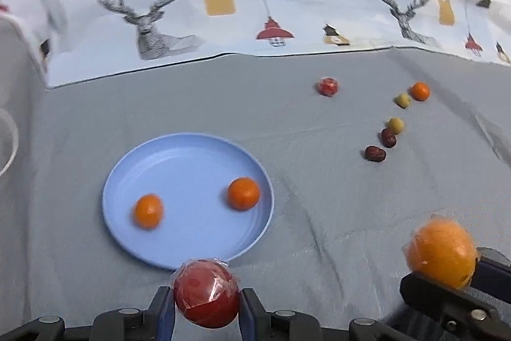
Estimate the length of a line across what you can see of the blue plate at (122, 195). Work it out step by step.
True size ≈ 19.9 cm
Opposite edges: (102, 213), (271, 184)
Size in pixels = √((271 - 102)² + (213 - 184)²) = 171 px
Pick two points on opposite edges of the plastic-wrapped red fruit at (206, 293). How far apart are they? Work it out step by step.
True size ≈ 2.9 cm
Opposite edges: (206, 259), (206, 328)
Size in pixels = 328 - 259 = 69 px
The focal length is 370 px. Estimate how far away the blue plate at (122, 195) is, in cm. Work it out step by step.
Distance = focal length · true size / size in pixels = 370 · 19.9 / 171 = 43.1 cm
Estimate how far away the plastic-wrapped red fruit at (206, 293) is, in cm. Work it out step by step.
Distance = focal length · true size / size in pixels = 370 · 2.9 / 69 = 15.6 cm
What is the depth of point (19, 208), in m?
0.38
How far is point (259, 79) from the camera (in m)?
0.58
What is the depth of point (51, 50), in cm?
57.9
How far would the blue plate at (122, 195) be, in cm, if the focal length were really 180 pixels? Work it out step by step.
Distance = focal length · true size / size in pixels = 180 · 19.9 / 171 = 20.9 cm
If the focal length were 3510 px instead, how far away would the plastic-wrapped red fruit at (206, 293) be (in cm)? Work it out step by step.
Distance = focal length · true size / size in pixels = 3510 · 2.9 / 69 = 147.5 cm
